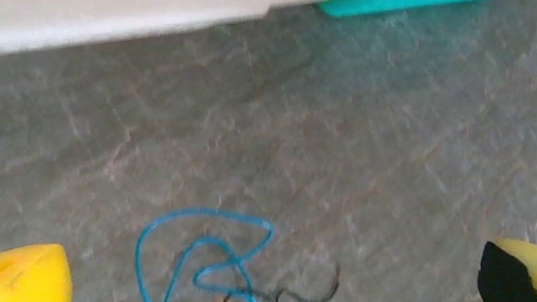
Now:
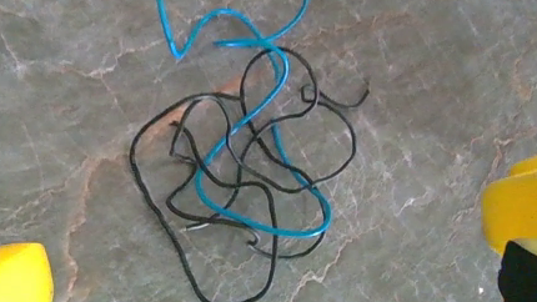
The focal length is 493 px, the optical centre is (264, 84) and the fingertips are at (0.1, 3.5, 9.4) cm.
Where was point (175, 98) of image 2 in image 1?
out of view
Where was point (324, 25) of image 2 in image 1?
[295, 224]
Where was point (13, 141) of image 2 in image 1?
out of view
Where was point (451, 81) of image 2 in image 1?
[420, 248]
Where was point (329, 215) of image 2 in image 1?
out of view
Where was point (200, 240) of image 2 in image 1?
out of view
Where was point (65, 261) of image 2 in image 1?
out of view
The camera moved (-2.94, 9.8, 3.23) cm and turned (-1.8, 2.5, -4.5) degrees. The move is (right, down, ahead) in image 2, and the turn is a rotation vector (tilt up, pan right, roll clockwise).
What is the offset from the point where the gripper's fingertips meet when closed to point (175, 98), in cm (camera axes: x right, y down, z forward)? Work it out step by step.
Same point in image 1: out of view, so can't triangulate
Depth ≈ 19.2 cm
Right of the camera = (x − centre x) × depth / focal length = (175 − 264) × 19.2 / 493 = -3.5 cm
Down from the camera = (y − centre y) × depth / focal length = (98 − 84) × 19.2 / 493 = 0.5 cm
From the fingertips = (right, down, depth) − fingertips = (-3.5, 0.5, 19.2) − (0.1, 3.5, 9.4) = (-3.6, -3.0, 9.8) cm
Between the fingers? no
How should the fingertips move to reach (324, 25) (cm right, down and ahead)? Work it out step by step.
Same point in image 1: (295, 224)
Lens distortion: small
Corrected for the turn = (295, 224) rotated by (1.8, -2.5, 4.5) degrees = (263, 208)
Shift in y = 208 − 25 = 183 px
Pixels from centre = 208 − 84 = 124 px
Depth = (focal length × move down − pixels from centre × move ahead) / shift = (493 × 9.8 − 124 × 3.23) / 183 = (4831.4 − 400.52) / 183 = 4430.88 / 183 = 24.2 cm
Right of the camera = (x − centre x) × depth / focal length = (324 − 264) × 24.2 / 493 = 2.9 cm
Down from the camera = (y − centre y) × depth / focal length = (25 − 84) × 24.2 / 493 = -2.9 cm
From the fingertips = (right, down, depth) − fingertips = (2.9, -2.9, 24.2) − (0.1, 3.5, 9.4) = (2.8, -6.4, 14.8) cm
Between the fingers? no
